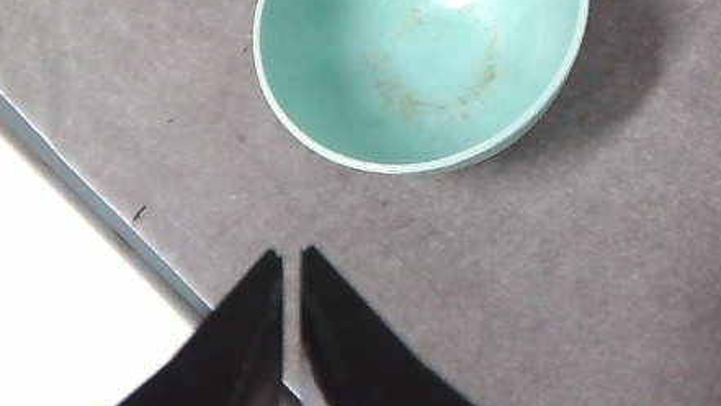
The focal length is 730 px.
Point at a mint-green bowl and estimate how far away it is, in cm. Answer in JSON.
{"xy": [422, 9], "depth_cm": 31.5}
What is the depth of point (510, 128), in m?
0.223
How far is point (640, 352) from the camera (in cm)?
24.8
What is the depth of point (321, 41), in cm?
30.8
